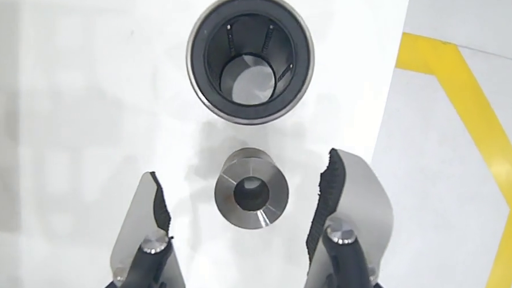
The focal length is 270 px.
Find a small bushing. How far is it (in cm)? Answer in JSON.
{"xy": [253, 194], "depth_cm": 14.1}
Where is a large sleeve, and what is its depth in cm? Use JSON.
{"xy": [250, 67], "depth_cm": 17.3}
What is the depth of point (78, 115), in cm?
17.9
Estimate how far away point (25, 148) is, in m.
0.183
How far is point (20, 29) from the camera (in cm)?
16.9
